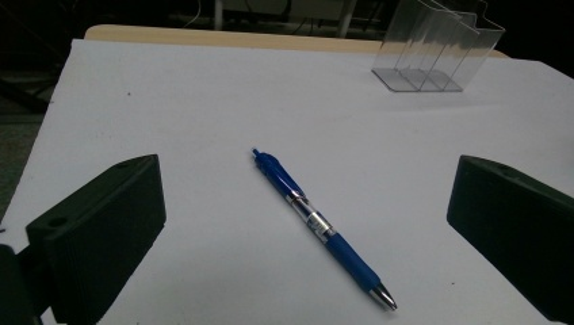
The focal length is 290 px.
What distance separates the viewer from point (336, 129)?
291mm

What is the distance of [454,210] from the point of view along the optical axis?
0.302 ft

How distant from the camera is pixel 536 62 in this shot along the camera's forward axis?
0.57m

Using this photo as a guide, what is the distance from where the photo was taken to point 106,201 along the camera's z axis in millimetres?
63

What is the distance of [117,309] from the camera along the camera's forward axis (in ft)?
0.49

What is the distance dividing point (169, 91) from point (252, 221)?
0.535 feet

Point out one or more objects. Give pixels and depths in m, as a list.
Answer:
- pen (322, 226): 0.198 m
- holder (436, 46): 0.367 m

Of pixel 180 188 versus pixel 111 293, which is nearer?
pixel 111 293

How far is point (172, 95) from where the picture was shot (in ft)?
0.92

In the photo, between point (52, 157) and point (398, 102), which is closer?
point (52, 157)

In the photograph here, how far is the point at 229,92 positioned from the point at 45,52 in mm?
1467

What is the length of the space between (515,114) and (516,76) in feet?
0.50

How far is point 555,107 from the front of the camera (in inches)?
17.14

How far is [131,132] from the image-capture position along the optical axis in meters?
0.24

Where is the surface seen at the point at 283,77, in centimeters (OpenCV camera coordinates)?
(-0.4, -9.8, 34.0)

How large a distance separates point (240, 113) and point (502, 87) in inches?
16.50

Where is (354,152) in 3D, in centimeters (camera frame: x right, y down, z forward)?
(6.2, -1.0, 27.2)

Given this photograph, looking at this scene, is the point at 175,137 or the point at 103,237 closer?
the point at 103,237
